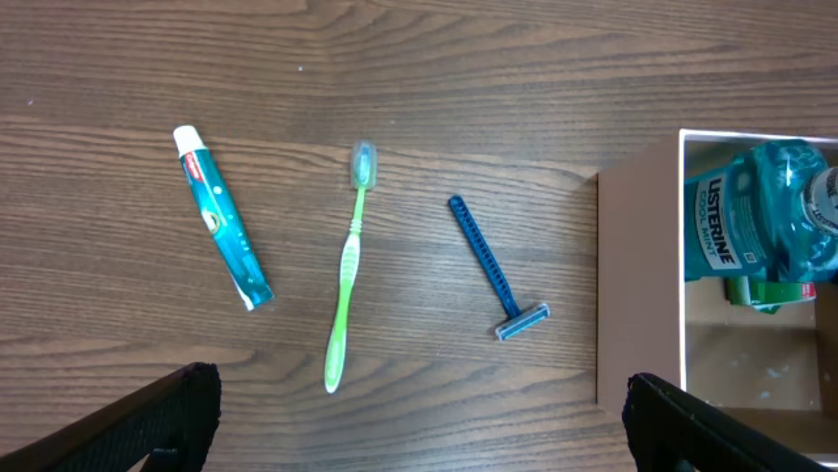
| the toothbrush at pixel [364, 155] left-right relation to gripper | left |
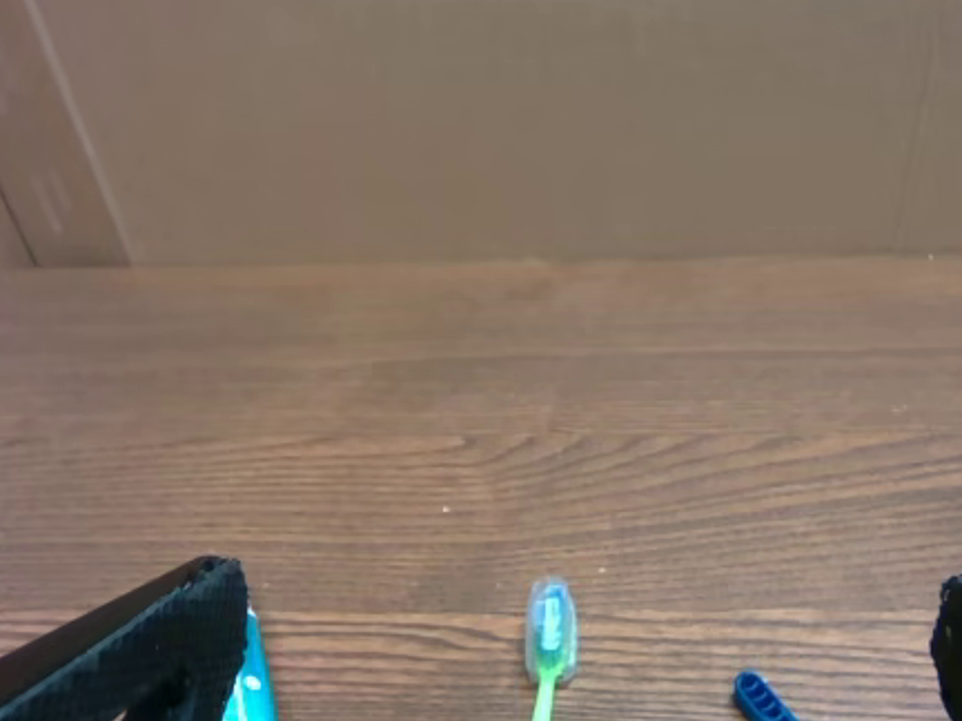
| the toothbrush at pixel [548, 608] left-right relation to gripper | left |
